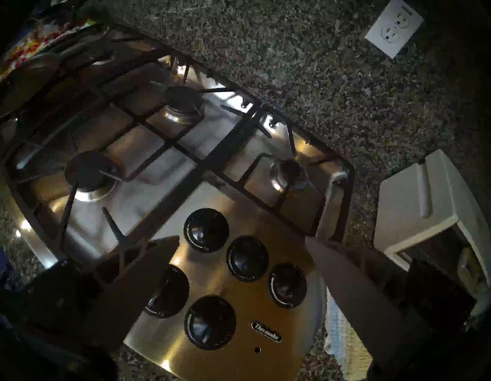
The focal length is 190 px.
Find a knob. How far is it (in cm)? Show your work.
Pixel: (247, 258)
Edge pixels: (247, 235), (247, 282)
Size in pixels = 282 - 235 = 47 px
Physical size ≈ 6.8 cm
Distance = focal length × physical size / size in pixels = 190 × 6.8 / 47 = 27.5 cm
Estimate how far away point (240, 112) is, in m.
0.391
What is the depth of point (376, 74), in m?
0.318
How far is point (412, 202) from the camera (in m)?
0.331
